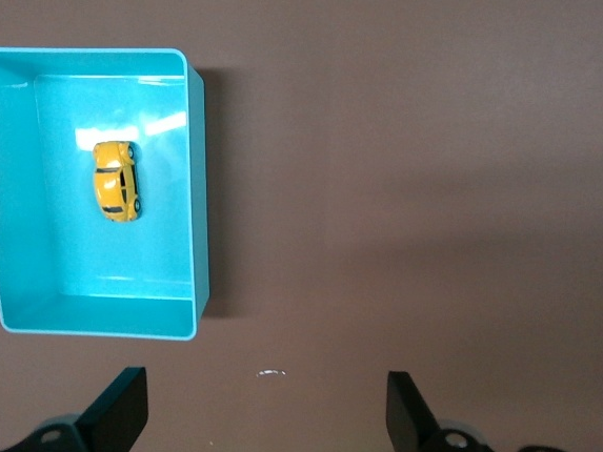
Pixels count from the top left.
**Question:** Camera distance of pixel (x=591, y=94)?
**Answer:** ~0.506 meters

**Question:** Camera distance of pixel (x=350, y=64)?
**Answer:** ~0.507 meters

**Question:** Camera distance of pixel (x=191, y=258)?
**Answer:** ~0.466 meters

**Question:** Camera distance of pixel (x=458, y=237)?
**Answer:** ~0.546 meters

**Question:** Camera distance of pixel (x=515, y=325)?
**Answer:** ~0.569 meters

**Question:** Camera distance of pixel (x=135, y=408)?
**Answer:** ~0.138 meters

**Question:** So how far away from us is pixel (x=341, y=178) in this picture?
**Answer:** ~0.535 meters

